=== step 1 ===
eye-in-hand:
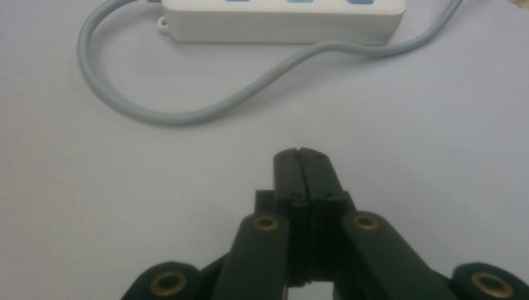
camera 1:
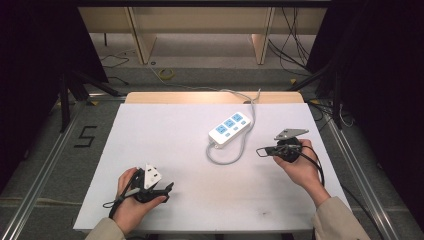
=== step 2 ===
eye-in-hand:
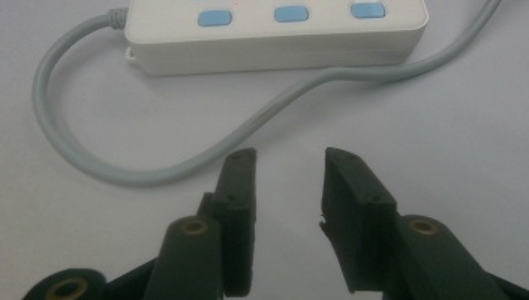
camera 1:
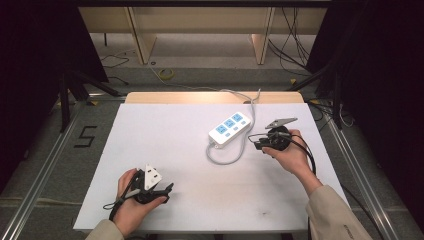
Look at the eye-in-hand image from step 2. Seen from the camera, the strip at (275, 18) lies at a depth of 7.0 inches.
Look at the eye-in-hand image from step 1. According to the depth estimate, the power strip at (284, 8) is 7.9 inches from the camera.
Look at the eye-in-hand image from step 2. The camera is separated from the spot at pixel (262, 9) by 7.1 inches.
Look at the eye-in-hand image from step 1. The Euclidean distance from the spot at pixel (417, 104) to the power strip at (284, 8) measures 4.4 inches.
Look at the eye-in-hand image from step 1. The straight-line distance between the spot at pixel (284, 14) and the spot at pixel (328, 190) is 6.2 inches.
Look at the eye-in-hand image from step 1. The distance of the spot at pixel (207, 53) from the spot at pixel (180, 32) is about 0.9 inches.
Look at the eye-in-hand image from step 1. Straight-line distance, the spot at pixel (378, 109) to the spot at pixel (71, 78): 8.2 inches.
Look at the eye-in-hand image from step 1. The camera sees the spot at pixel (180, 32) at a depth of 8.4 inches.
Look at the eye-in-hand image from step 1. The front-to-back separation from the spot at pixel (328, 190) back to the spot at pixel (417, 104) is 4.8 inches.
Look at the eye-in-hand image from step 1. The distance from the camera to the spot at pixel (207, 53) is 8.7 inches.
